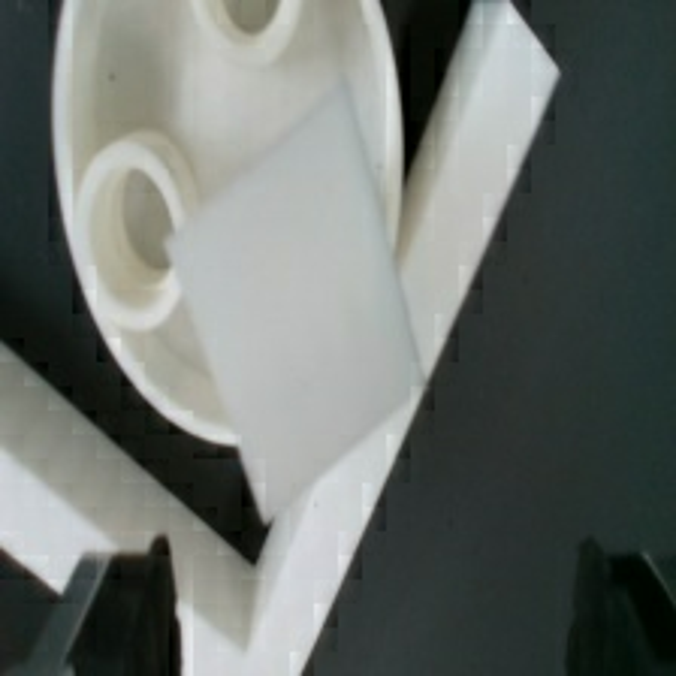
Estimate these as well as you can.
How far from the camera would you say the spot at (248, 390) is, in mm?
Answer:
roughly 91 millimetres
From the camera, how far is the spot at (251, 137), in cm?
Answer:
roughly 16.4 centimetres
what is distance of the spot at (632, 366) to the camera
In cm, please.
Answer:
roughly 19.8 centimetres
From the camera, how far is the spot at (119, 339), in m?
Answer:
roughly 0.154 metres
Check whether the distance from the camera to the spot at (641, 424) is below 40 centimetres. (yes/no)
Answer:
yes
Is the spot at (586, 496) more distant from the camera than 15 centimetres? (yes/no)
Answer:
yes
